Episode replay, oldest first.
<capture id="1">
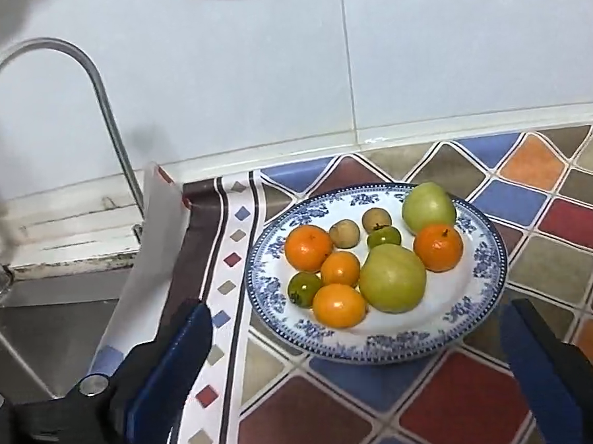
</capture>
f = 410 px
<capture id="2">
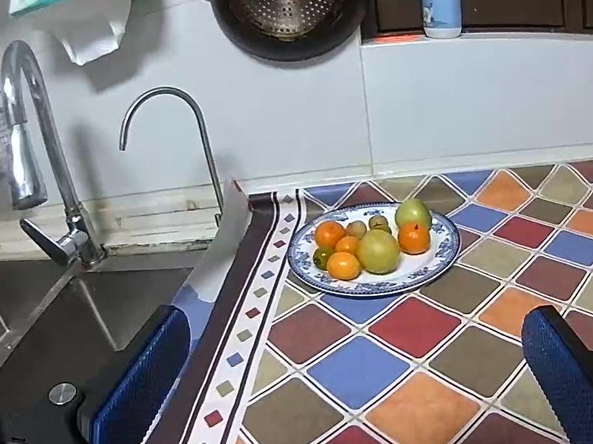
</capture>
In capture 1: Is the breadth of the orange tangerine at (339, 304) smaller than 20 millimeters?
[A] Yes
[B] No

[B] No

